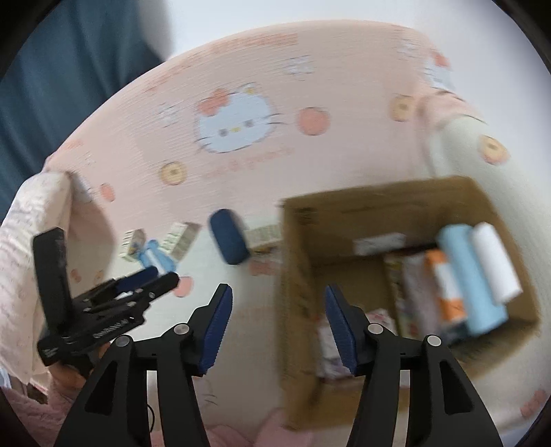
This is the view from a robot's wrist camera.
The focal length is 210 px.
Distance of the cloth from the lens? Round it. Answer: Roughly 0.48 m from the viewpoint.
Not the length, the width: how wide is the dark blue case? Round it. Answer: Roughly 0.06 m.
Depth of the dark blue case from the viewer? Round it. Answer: 0.48 m, roughly.
